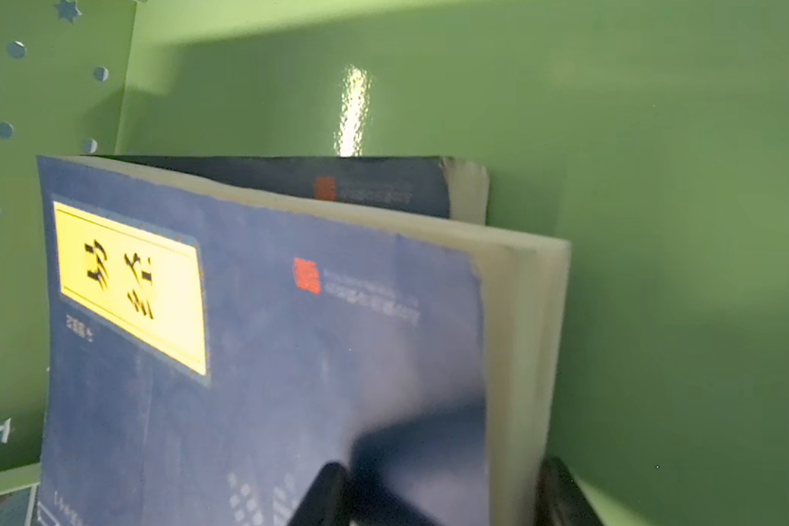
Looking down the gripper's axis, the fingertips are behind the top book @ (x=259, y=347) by 2.1 cm.
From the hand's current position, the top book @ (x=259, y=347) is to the left.
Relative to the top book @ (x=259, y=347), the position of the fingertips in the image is lower.
